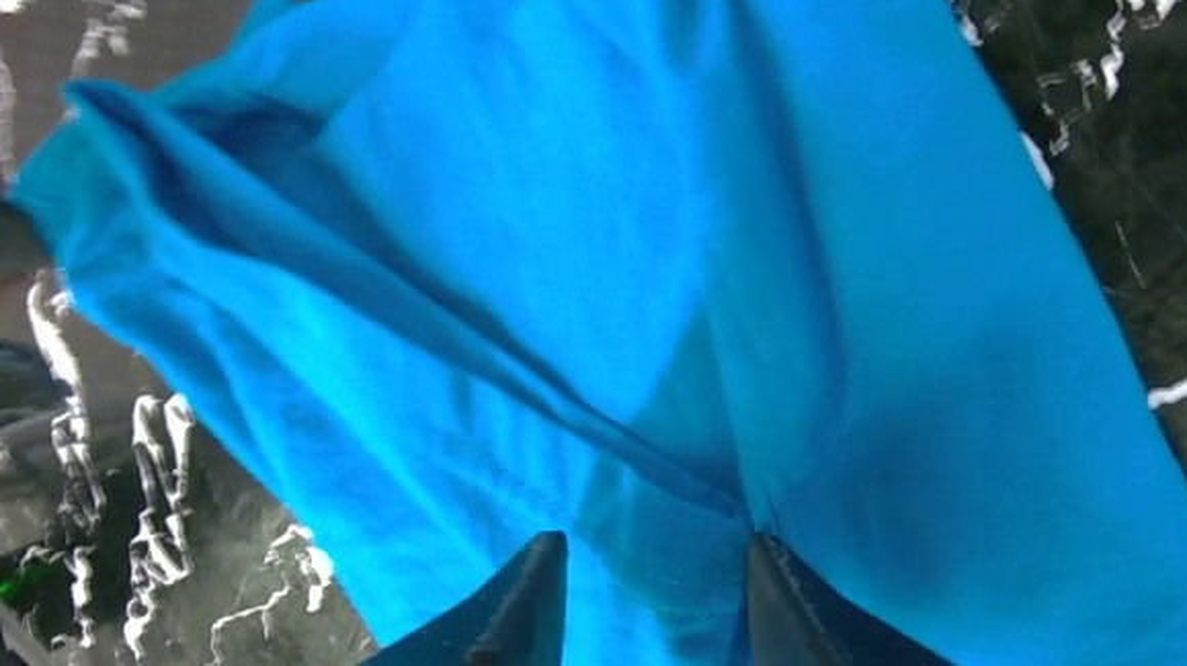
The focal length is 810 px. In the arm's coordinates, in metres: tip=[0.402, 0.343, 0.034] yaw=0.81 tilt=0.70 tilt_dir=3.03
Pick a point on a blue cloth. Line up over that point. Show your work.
Blue cloth: at (659, 253)
Where the gripper would land: (665, 540)
Error right in the picture: about -0.004 m
Error up in the picture: about 0.052 m
Picture right, in the arm's axes = (cos(yaw), sin(yaw)) = (cos(0.81), sin(0.81)) = (0.689, 0.724)
Picture up, in the arm's axes = (-sin(yaw), cos(yaw)) = (-0.724, 0.689)
Move = error right * picture right + error up * picture up = -0.004 * (0.689, 0.724) + 0.052 * (-0.724, 0.689) = (-0.040, 0.033) m
Target = tip + move = (0.402, 0.343) + (-0.040, 0.033) = (0.362, 0.376) m
Distance to move = sqrt((-0.040)^2 + 0.033^2) = 0.052 m
Lined up already (within 0.02 m)? 0.052 >= 0.02, so no
